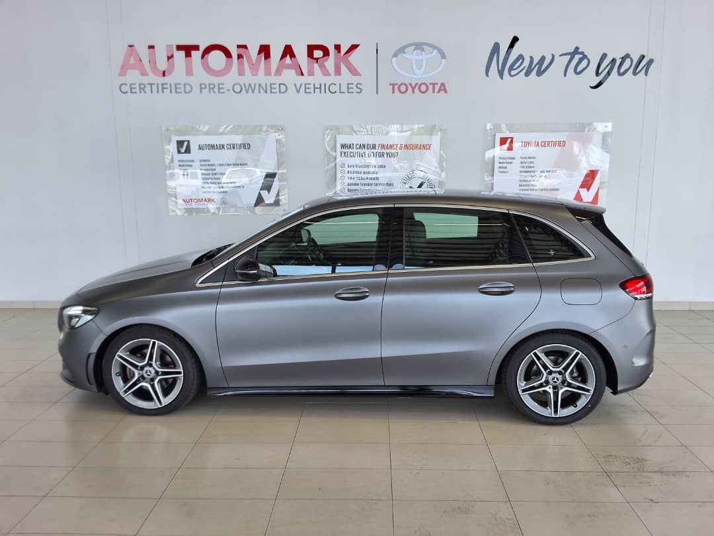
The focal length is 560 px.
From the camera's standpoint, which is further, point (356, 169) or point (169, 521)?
point (356, 169)

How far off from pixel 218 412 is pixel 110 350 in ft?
2.96

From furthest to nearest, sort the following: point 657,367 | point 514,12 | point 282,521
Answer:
1. point 514,12
2. point 657,367
3. point 282,521

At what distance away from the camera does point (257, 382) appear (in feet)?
13.1

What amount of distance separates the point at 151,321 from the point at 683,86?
6.41 m

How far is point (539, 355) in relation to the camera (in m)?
3.84

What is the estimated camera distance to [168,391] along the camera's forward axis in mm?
4105

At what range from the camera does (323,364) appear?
12.8 feet

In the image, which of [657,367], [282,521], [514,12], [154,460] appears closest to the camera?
[282,521]

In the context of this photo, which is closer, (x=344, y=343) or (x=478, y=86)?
(x=344, y=343)

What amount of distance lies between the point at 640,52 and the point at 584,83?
0.70 m

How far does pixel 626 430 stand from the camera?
3914 millimetres

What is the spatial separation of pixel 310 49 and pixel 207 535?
5.39 m

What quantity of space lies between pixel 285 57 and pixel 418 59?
154 centimetres

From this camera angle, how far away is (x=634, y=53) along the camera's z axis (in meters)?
6.48

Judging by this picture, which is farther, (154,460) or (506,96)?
(506,96)

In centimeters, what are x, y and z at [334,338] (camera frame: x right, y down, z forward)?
(-16, 48, 386)

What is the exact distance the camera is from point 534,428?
3932 millimetres

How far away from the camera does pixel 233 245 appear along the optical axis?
4.11 m

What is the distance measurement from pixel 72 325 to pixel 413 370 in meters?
2.47

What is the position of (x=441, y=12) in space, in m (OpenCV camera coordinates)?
(0.97, -2.93, 6.44)

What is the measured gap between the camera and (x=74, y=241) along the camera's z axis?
7.07 metres

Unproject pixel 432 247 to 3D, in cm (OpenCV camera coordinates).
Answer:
(53, -15, 395)
